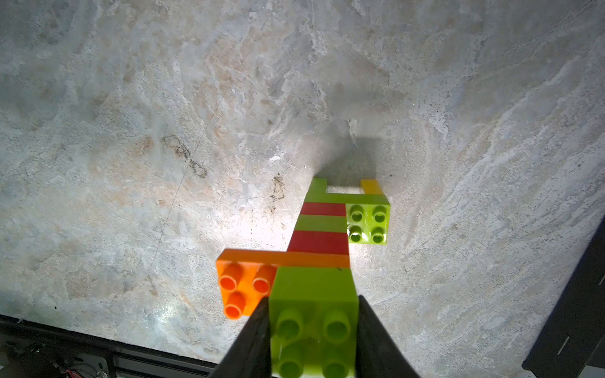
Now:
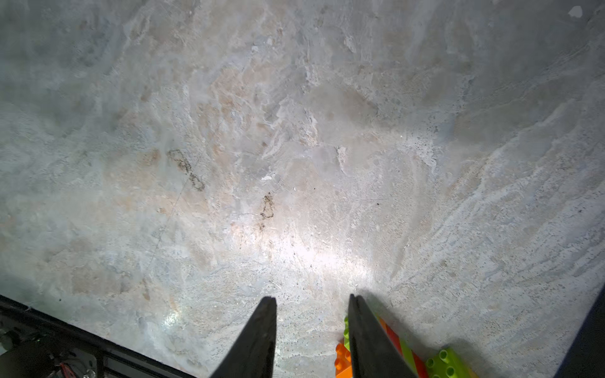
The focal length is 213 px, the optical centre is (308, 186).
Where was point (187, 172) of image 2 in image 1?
[186, 159]
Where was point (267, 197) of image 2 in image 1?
[276, 179]
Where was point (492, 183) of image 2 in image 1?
[501, 145]
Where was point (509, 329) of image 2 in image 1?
[512, 280]
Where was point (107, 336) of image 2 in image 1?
[114, 337]
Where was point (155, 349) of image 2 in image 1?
[169, 342]
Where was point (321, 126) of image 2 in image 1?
[330, 99]
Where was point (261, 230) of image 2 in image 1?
[272, 212]
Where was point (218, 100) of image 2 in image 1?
[214, 77]
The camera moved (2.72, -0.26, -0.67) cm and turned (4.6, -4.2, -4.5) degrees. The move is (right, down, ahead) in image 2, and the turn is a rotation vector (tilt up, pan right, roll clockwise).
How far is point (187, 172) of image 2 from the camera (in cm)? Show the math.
In image 1: (186, 159)
Lens distortion: small
Corrected for the turn = (186, 159) rotated by (-4.6, 4.2, 4.5) degrees = (209, 168)
Disparity in x = 209 - 187 = 22 px
Pixels from centre = 209 - 308 = -99 px
Depth = (focal length × move right - pixels from centre × move ahead) / disparity = (213 × 2.72 - (-99) × (-0.67)) / 22 = (579.36 - 66.33) / 22 = 513.03 / 22 = 23.3 cm
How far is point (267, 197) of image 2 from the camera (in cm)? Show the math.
In image 1: (276, 179)
Lens distortion: small
Corrected for the turn = (276, 179) rotated by (-4.6, 4.2, 4.5) degrees = (292, 194)
Disparity in x = 292 - 267 = 25 px
Pixels from centre = 292 - 308 = -16 px
Depth = (focal length × move right - pixels from centre × move ahead) / disparity = (213 × 2.72 - (-16) × (-0.67)) / 25 = (579.36 - 10.72) / 25 = 568.64 / 25 = 22.7 cm
